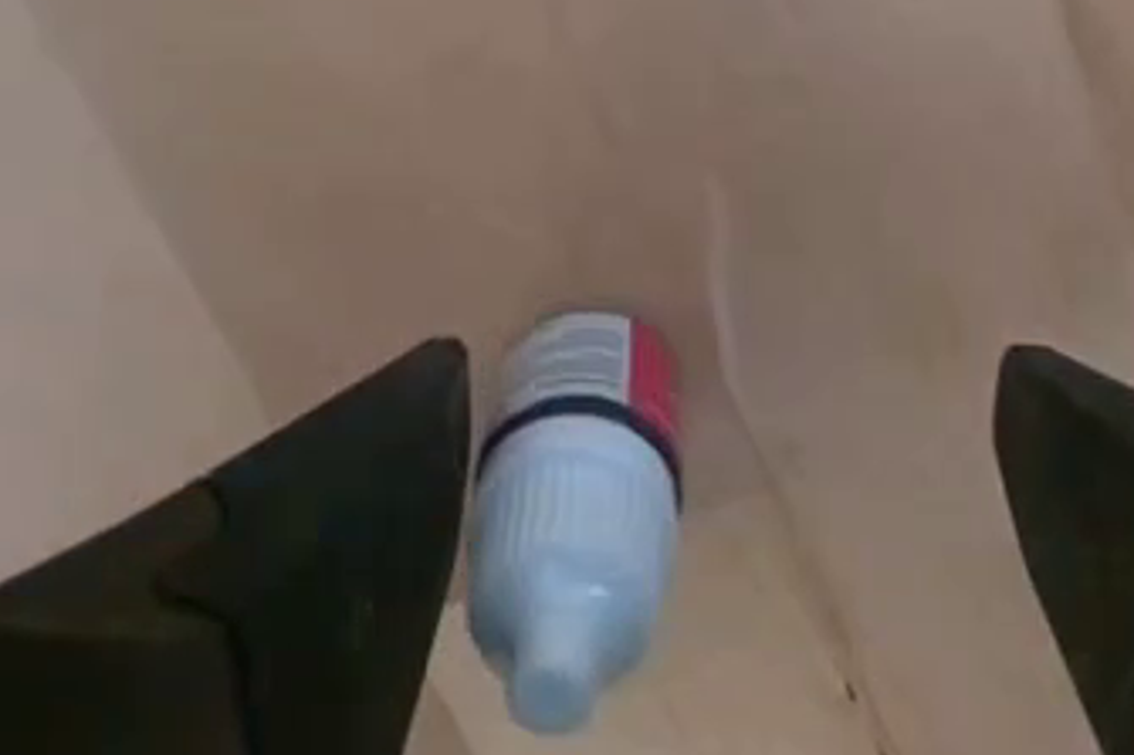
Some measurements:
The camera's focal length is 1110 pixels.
Let's figure out how wide the bottle is.
About 0.7 inches.
The bottle — depth?
Close to 3.3 inches.
